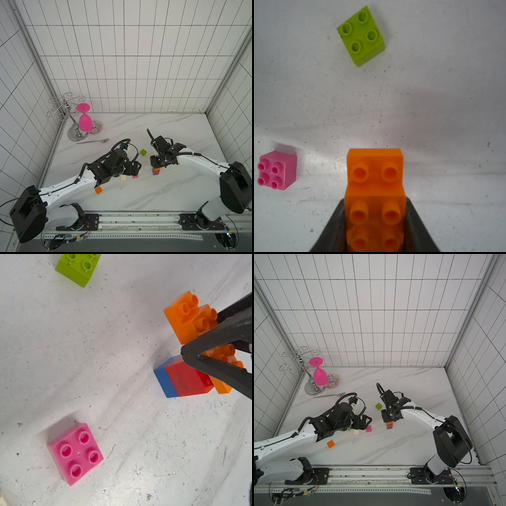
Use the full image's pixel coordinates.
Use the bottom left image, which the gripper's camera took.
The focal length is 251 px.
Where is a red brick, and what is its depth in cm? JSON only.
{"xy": [187, 380], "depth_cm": 22.9}
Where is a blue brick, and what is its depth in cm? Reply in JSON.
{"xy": [161, 379], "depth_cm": 25.6}
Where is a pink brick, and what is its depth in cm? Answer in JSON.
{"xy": [75, 453], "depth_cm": 19.1}
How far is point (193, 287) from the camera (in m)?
0.315
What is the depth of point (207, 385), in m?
0.216
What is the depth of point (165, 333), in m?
0.279
